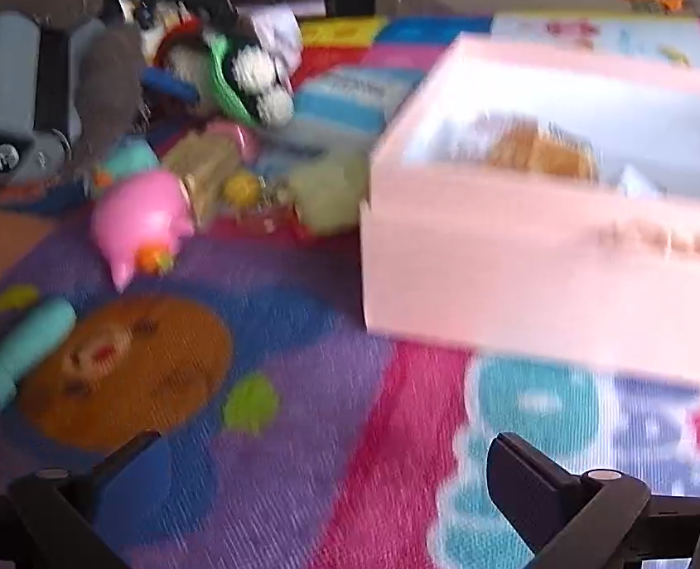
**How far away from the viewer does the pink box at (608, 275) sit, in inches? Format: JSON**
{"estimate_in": 7.1}

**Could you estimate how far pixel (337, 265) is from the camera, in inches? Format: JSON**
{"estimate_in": 10.5}

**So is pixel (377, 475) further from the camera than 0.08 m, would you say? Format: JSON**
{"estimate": true}

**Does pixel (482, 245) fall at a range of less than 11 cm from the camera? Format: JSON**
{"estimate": false}

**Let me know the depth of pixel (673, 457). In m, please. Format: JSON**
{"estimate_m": 0.171}

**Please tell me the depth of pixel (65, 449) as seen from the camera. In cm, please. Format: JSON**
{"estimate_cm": 18.4}

